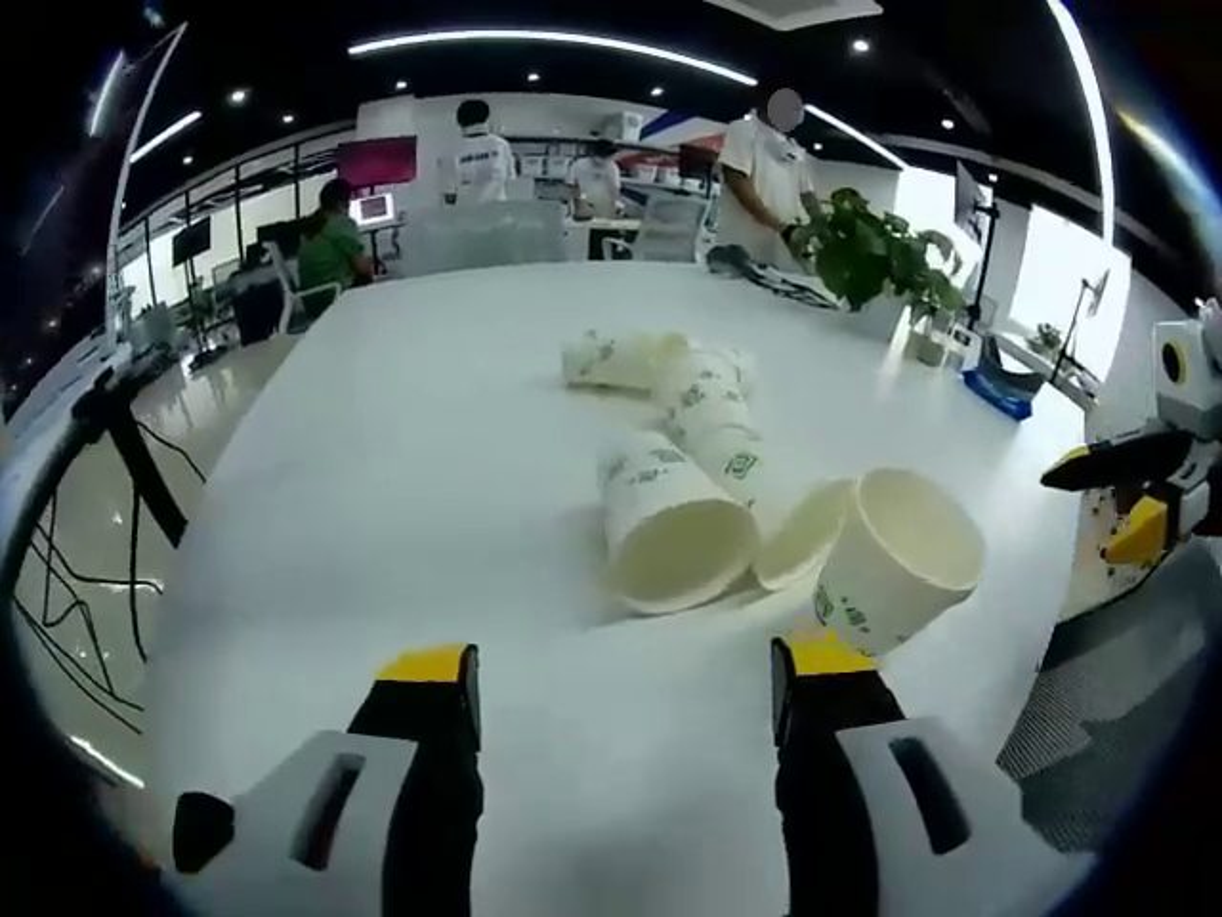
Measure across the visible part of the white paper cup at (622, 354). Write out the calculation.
True size ≈ 5.0 cm
Endpoints: (621, 388), (624, 334)
Apparent size = √((624 − 621)² + (388 − 334)²) = 54 px
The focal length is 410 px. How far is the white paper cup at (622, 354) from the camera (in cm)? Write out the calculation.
Depth = focal length × true size / apparent size = 410 × 5.0 / 54 = 38.0 cm
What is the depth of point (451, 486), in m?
0.266
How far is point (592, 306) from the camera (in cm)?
63.8
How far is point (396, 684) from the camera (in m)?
0.077
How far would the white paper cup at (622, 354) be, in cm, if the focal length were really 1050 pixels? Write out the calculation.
Depth = focal length × true size / apparent size = 1050 × 5.0 / 54 = 97.2 cm
